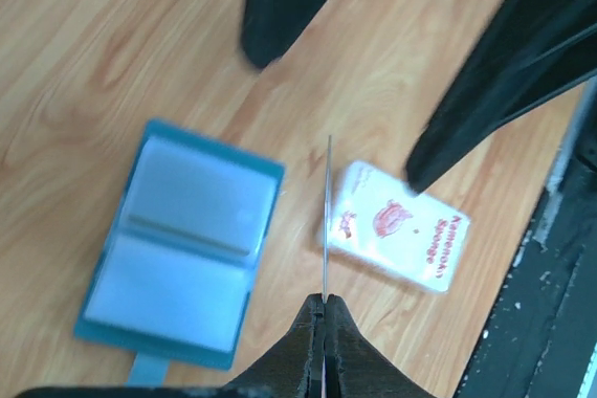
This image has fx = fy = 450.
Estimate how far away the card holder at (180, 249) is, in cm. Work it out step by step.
Actual size ≈ 10.3 cm
Edges: (105, 238), (252, 289)
Size in the image = √((252 − 105)² + (289 − 238)²) = 156 px
Distance = focal length × actual size ÷ size in the image = 450 × 10.3 ÷ 156 = 29.7 cm
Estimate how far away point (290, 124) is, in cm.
36.0
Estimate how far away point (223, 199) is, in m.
0.323
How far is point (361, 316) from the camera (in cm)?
36.4
